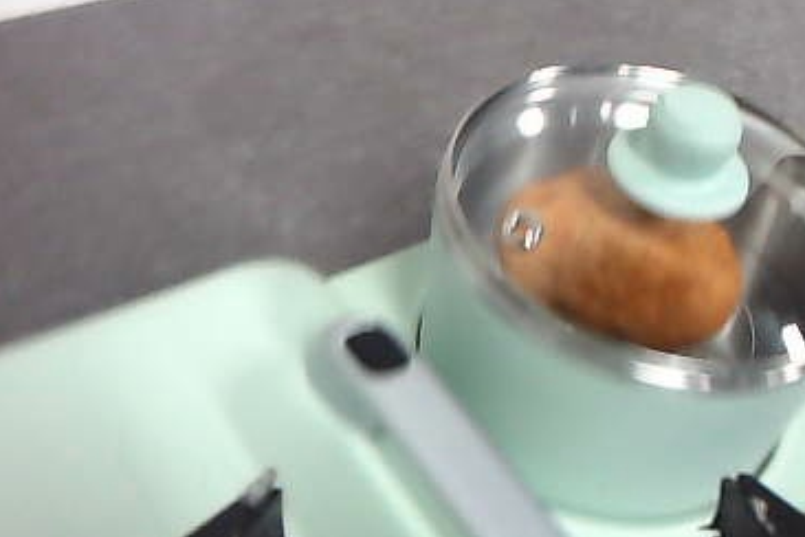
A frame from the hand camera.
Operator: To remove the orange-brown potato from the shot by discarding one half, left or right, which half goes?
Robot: right
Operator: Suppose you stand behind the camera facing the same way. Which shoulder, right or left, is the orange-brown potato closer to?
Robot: right
